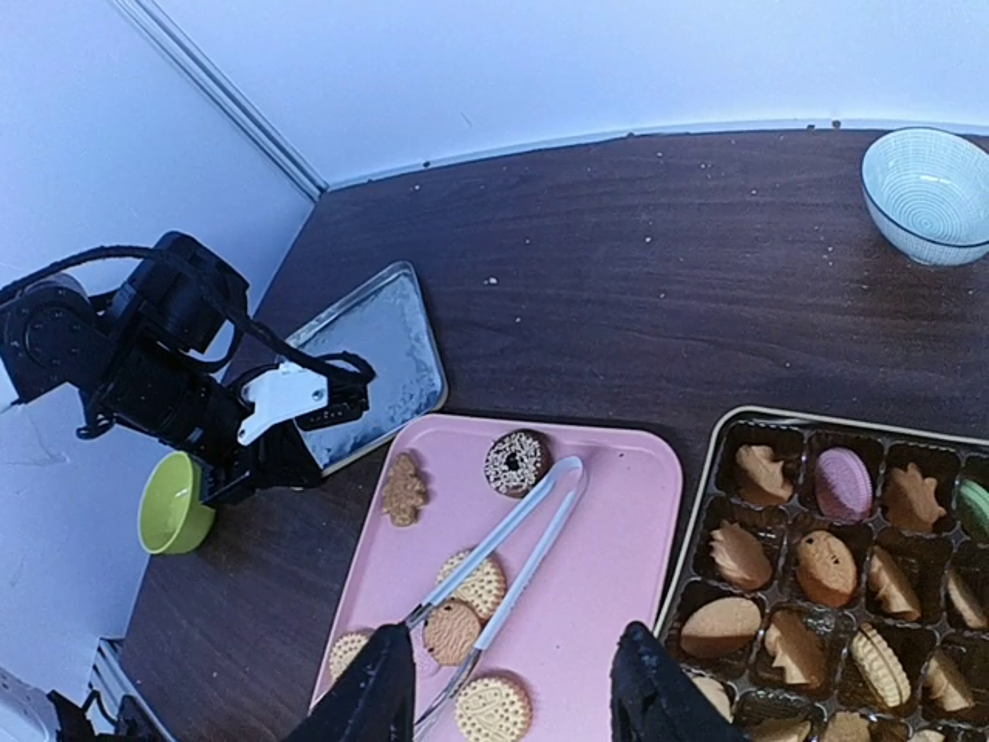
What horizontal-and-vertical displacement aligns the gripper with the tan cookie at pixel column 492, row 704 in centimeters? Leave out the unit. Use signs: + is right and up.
(-0.8, -20.3)
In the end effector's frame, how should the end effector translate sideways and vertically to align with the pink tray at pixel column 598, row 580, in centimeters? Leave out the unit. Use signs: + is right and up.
(5.5, -14.3)
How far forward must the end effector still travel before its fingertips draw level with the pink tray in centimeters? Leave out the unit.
15.2
